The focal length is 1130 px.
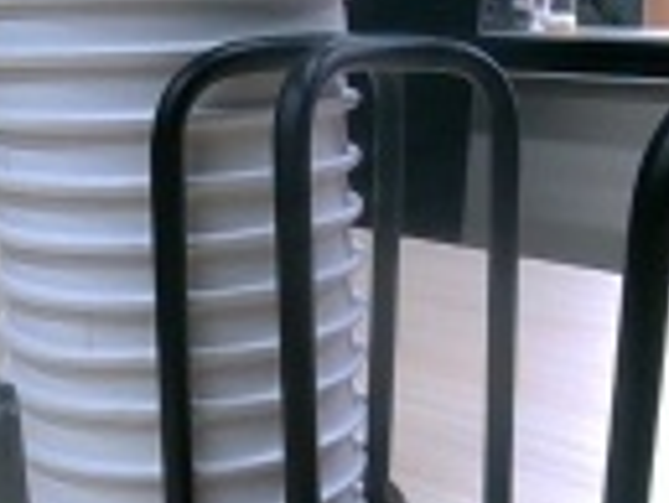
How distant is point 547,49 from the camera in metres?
1.310

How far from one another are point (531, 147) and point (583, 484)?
1491 millimetres

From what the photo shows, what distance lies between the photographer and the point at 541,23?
2.027 m

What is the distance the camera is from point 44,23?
8.88 inches

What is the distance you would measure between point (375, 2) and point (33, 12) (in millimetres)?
1243

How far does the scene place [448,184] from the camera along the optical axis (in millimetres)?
1579

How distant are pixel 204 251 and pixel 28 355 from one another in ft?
0.153

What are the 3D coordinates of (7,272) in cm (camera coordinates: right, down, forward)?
(-6.9, 0.5, 24.3)

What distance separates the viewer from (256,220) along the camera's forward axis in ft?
0.767

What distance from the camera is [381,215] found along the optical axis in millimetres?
271

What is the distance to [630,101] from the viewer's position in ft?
5.482

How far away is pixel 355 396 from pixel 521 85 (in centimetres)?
156.9

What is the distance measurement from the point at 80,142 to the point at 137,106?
14mm

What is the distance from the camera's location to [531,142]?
5.846 feet

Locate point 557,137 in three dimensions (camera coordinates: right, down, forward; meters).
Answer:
(0.344, -0.172, 1.751)

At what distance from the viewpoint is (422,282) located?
575 millimetres

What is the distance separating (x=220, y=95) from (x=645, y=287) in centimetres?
10.8

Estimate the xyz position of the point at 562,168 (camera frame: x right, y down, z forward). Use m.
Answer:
(0.353, -0.125, 1.750)
